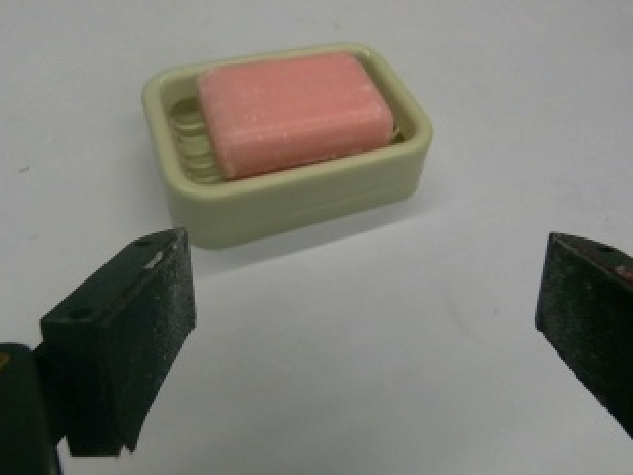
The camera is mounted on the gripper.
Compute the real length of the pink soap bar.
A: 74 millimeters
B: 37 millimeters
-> A: 74 millimeters
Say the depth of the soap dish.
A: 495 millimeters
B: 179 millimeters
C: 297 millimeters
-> B: 179 millimeters
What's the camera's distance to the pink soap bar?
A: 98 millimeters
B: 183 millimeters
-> B: 183 millimeters
